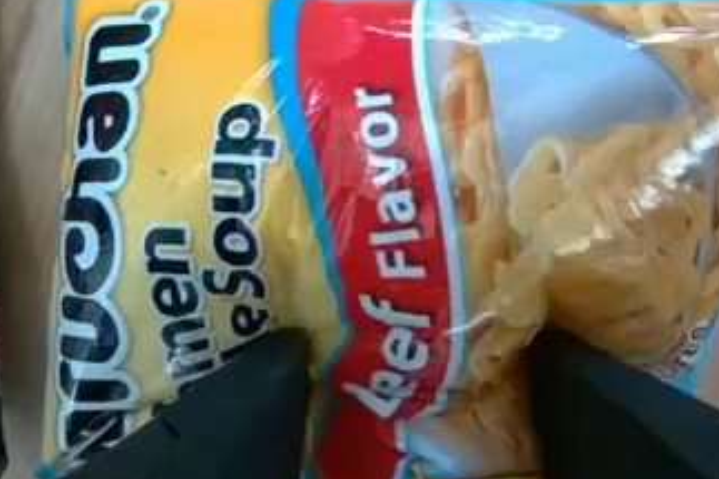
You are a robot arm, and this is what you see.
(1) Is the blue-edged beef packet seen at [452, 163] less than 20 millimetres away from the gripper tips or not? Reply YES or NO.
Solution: NO
